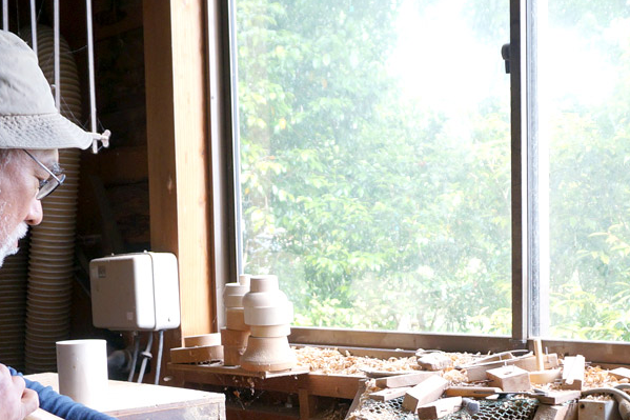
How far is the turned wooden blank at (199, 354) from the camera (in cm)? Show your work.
Opposite edges: (169, 356), (223, 353)
Physical size ≈ 20.5 cm
Size in the image = √((223 - 169)² + (356 - 353)²) = 54 px
Focal length ≈ 850 px
Distance from the camera = focal length · physical size / size in the image = 850 · 20.5 / 54 = 322.7 cm
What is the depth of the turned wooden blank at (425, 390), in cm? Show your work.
Opposite edges: (402, 407), (447, 380)
Physical size ≈ 14.2 cm
Size in the image = √((447 - 402)² + (407 - 380)²) = 52 px
Distance from the camera = focal length · physical size / size in the image = 850 · 14.2 / 52 = 232.1 cm
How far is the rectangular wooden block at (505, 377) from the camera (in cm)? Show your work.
Opposite edges: (486, 378), (529, 378)
Physical size ≈ 11.9 cm
Size in the image = 529 - 486 = 43 px
Distance from the camera = focal length · physical size / size in the image = 850 · 11.9 / 43 = 235.2 cm
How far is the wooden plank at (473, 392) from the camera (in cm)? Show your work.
Opposite edges: (445, 390), (500, 393)
Physical size ≈ 15.0 cm
Size in the image = √((500 - 445)² + (393 - 390)²) = 55 px
Distance from the camera = focal length · physical size / size in the image = 850 · 15.0 / 55 = 231.8 cm
